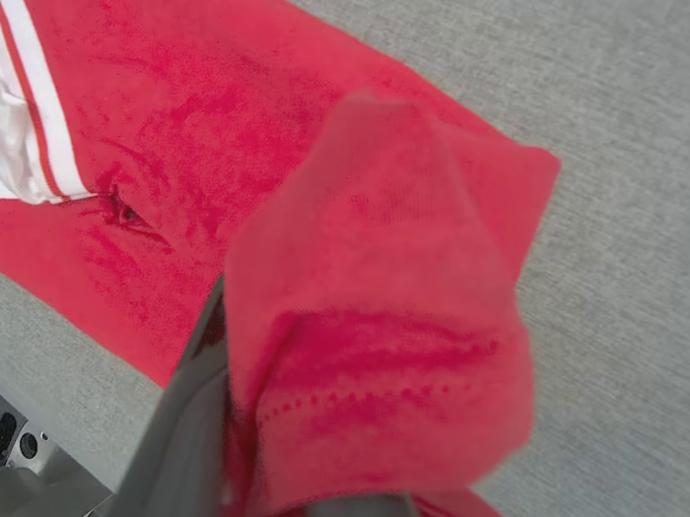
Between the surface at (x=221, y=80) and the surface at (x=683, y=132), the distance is 5.4 in.
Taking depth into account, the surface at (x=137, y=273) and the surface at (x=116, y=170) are 1.6 in apart.
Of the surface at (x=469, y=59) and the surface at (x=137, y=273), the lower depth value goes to the surface at (x=469, y=59).
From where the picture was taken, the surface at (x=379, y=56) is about 6.2 in away.
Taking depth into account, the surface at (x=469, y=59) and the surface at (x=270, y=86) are 2.5 in apart.
